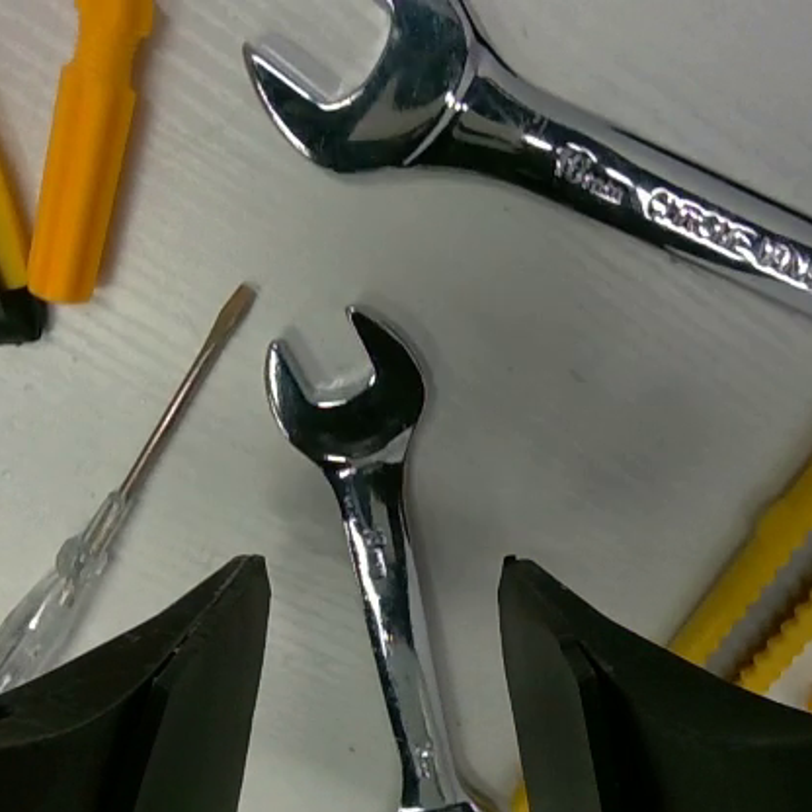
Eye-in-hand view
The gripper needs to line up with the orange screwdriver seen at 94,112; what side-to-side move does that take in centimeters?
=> Left: 4.4 centimetres.
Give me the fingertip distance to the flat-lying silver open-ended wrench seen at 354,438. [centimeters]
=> About 2.7 centimetres.
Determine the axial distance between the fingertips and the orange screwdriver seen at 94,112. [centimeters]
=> About 3.4 centimetres.
